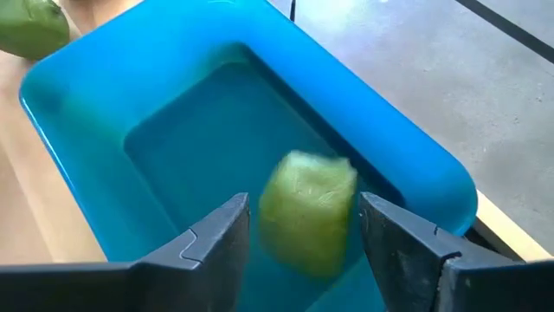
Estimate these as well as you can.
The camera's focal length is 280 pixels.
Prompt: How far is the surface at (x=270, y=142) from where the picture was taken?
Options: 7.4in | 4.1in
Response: 7.4in

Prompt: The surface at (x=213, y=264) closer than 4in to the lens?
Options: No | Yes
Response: Yes

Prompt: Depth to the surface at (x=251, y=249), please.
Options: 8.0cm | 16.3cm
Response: 16.3cm

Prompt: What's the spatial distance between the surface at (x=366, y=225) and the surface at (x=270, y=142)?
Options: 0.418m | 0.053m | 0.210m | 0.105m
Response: 0.105m

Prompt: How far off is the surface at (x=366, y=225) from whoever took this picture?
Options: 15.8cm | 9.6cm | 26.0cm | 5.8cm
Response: 9.6cm

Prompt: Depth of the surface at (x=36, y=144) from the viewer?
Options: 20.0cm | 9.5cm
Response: 20.0cm

